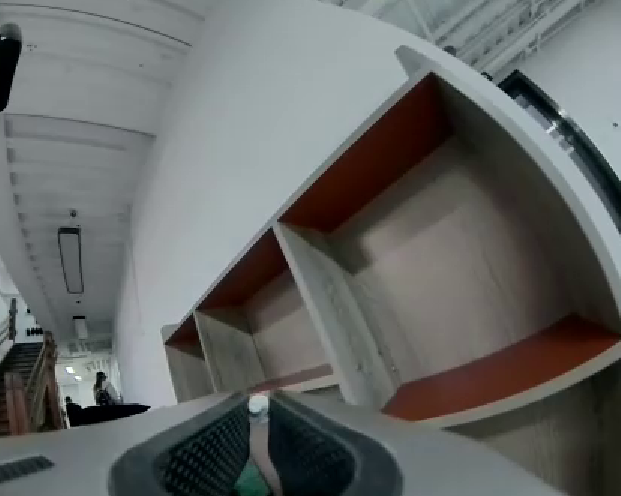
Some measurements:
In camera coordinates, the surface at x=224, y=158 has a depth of 66.5 cm.
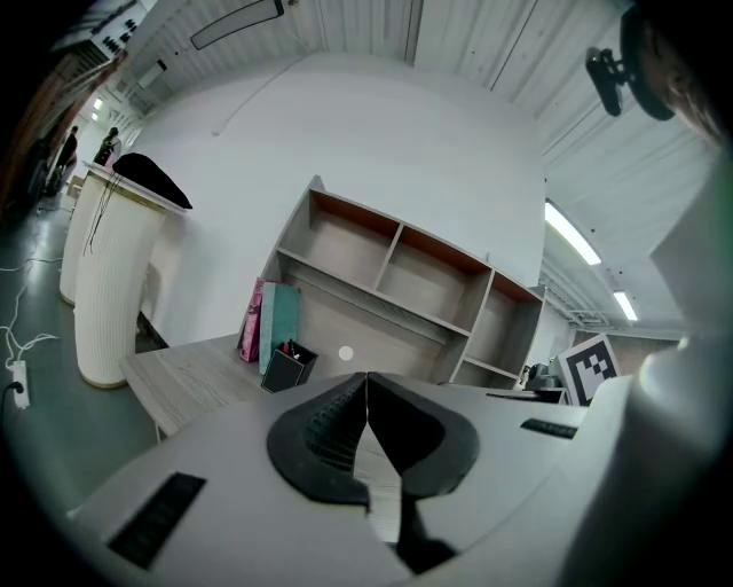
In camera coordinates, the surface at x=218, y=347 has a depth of 39.3 cm.
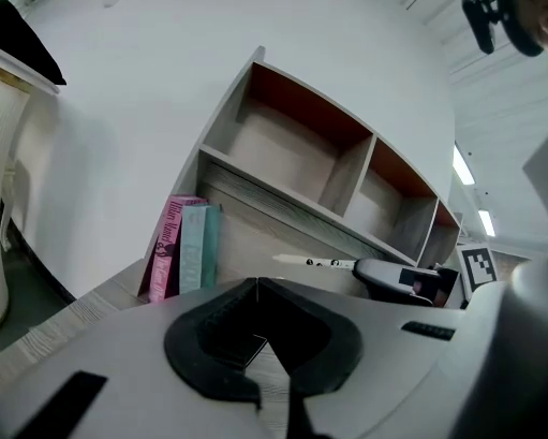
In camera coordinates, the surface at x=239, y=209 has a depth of 40.1 cm.
